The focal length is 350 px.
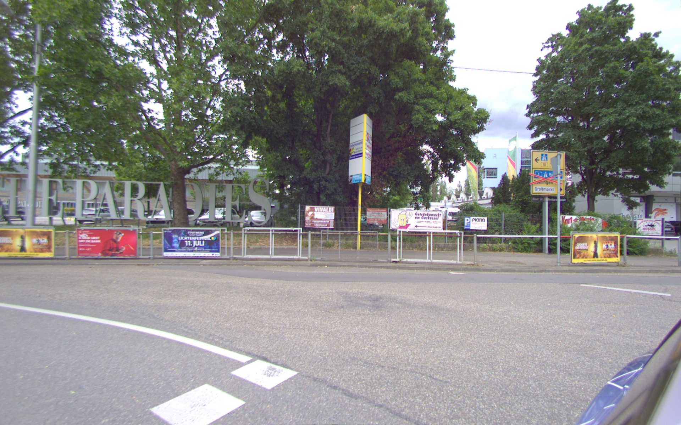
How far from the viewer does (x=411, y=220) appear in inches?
577

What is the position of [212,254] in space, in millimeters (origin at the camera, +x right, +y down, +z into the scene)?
(-4035, 1454, 11531)

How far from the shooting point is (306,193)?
15.9 m

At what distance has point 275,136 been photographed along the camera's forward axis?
1543 centimetres

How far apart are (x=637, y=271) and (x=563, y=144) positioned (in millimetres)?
8028

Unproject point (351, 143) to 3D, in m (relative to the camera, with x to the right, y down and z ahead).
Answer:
(0.63, -2.50, 14.06)

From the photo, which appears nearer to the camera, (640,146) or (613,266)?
(613,266)

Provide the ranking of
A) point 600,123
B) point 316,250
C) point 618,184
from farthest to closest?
point 618,184
point 600,123
point 316,250

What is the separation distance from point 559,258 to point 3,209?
90.6ft

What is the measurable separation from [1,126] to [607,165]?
3049 centimetres

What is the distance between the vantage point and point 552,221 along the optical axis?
1513 centimetres

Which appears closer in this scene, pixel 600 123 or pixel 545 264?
pixel 545 264

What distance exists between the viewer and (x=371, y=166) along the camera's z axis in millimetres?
16840

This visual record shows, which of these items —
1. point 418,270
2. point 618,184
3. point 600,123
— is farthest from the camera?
point 618,184

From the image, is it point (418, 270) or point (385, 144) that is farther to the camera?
point (385, 144)

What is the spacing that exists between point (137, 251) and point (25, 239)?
132 inches

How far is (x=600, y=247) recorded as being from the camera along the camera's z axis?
1088cm

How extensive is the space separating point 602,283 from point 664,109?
36.7 ft

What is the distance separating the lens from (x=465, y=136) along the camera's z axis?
1422cm

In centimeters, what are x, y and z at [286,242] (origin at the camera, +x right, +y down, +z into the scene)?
(-202, 136, 1448)

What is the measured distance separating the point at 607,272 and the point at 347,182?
9.70 m

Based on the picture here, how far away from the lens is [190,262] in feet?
36.5

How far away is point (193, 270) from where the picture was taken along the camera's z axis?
9.53m
